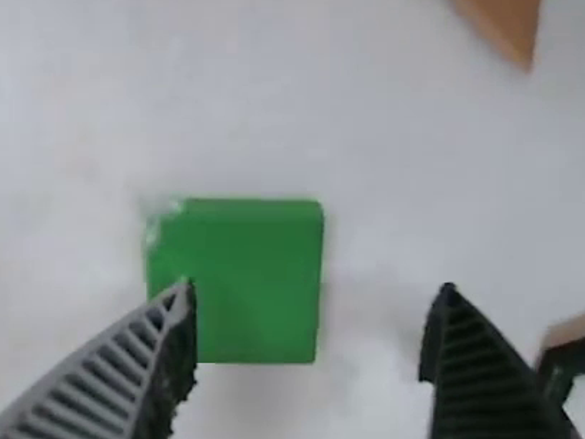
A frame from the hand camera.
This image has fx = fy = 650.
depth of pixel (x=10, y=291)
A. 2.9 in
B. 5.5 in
B. 5.5 in
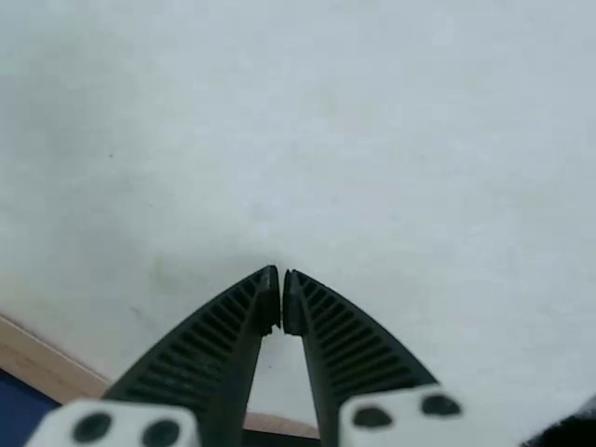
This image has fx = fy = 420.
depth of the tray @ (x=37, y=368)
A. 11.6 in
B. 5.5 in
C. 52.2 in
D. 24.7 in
B. 5.5 in
